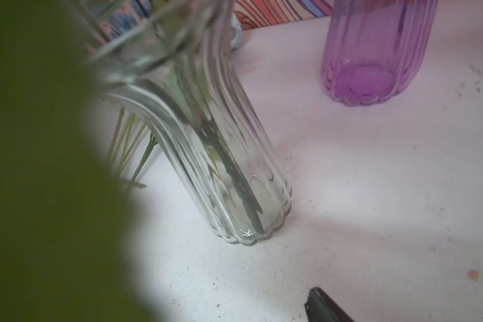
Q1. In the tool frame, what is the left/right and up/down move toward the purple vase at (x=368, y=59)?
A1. To line the gripper up with the purple vase at (x=368, y=59) in its own frame, it should move 16.0 centimeters right and 9.6 centimeters up.

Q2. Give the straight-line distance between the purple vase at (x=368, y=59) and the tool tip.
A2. The fingertips are 26.6 centimeters from the purple vase at (x=368, y=59).

